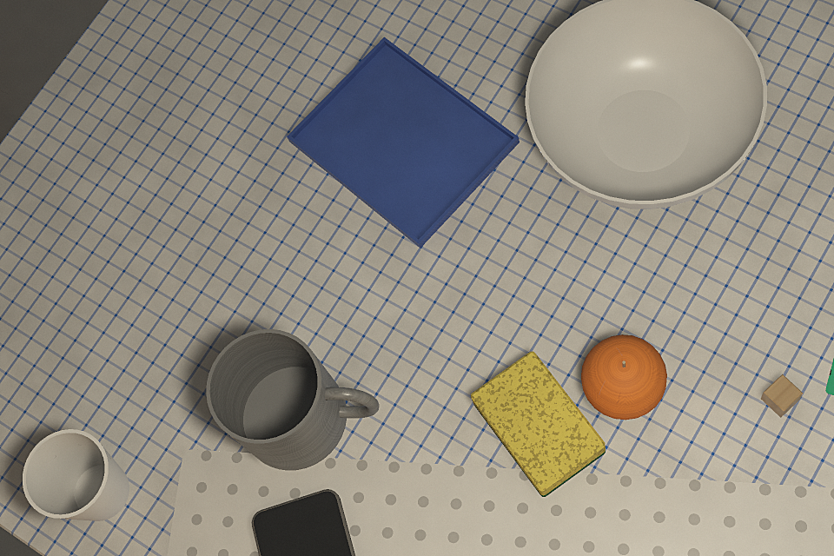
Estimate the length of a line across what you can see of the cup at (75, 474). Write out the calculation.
Actual size ≈ 8.3 cm
Endpoints: (24, 470), (127, 478)
Size in pixels = √((127 - 24)² + (478 - 470)²) = 103 px
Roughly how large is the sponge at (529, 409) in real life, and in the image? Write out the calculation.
Actual size ≈ 10.1 cm
Endpoints: (501, 372), (576, 473)
Size in pixels = √((576 - 501)² + (473 - 372)²) = 126 px
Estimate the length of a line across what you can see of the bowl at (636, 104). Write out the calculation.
Actual size ≈ 19.7 cm
Endpoints: (526, 104), (766, 104)
Size in pixels = 766 - 526 = 240 px
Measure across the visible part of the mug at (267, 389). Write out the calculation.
Actual size ≈ 12.7 cm
Endpoints: (220, 352), (337, 444)
Size in pixels = √((337 - 220)² + (444 - 352)²) = 149 px
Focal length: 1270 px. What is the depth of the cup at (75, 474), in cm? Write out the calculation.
Distance from the camera = focal length × actual size / size in pixels = 1270 × 8.3 / 103 = 102.3 cm
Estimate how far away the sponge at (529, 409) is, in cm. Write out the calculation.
Distance from the camera = focal length × actual size / size in pixels = 1270 × 10.1 / 126 = 101.8 cm
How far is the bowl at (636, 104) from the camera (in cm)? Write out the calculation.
Distance from the camera = focal length × actual size / size in pixels = 1270 × 19.7 / 240 = 104.2 cm
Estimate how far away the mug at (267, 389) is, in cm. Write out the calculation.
Distance from the camera = focal length × actual size / size in pixels = 1270 × 12.7 / 149 = 108.2 cm
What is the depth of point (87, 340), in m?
1.131
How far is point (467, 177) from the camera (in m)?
1.128
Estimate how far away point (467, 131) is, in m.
1.144
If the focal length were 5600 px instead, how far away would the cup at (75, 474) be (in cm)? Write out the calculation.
Distance from the camera = focal length × actual size / size in pixels = 5600 × 8.3 / 103 = 451.3 cm
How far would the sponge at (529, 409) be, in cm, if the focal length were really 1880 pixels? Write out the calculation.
Distance from the camera = focal length × actual size / size in pixels = 1880 × 10.1 / 126 = 150.7 cm
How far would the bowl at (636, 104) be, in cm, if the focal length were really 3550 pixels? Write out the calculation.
Distance from the camera = focal length × actual size / size in pixels = 3550 × 19.7 / 240 = 291.4 cm
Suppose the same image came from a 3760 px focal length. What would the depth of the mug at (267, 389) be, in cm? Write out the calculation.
Distance from the camera = focal length × actual size / size in pixels = 3760 × 12.7 / 149 = 320.5 cm
